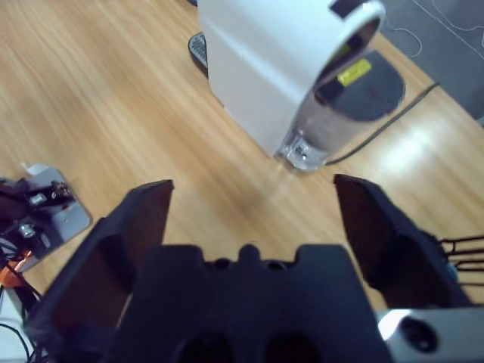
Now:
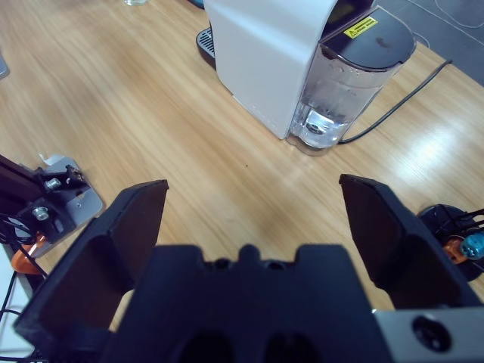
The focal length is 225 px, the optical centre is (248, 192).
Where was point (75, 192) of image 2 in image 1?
[61, 206]
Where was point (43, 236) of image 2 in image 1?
[30, 251]
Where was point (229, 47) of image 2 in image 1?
[223, 64]
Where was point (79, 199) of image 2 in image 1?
[65, 213]
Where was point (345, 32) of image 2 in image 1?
[339, 77]
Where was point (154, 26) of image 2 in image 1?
[143, 22]
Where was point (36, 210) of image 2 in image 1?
[22, 228]
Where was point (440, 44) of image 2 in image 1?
[431, 45]
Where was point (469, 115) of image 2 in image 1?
[448, 140]
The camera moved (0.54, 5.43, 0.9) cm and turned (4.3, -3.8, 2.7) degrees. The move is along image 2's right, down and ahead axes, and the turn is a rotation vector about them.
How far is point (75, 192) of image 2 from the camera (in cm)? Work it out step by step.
Same point in image 1: (61, 206)
Lens distortion: small
Without the rotation = (61, 206) rotated by (-4.3, 3.8, -2.7) degrees = (85, 230)
Shift in y = 230 - 192 = 38 px
Pixels from centre = 230 - 192 = 38 px
Depth = (focal length · move down - pixels from centre · move ahead) / shift = (225 · 5.43 - 38 · 0.9) / 38 = (1221.75 - 34.2) / 38 = 1187.55 / 38 = 31.3 cm
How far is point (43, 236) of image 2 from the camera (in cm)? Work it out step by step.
Same point in image 1: (30, 251)
Lens distortion: too large to triangulate
Estimated depth ≈ 28.2 cm
